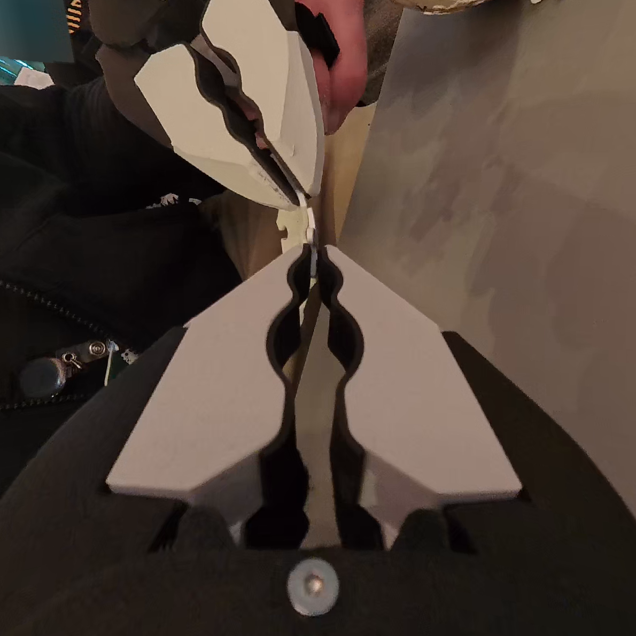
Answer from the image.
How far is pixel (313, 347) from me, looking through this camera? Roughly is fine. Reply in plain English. Depth: 0.26 metres.
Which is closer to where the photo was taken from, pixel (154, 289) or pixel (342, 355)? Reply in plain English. That would be pixel (342, 355).
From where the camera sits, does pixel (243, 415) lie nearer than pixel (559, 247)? yes
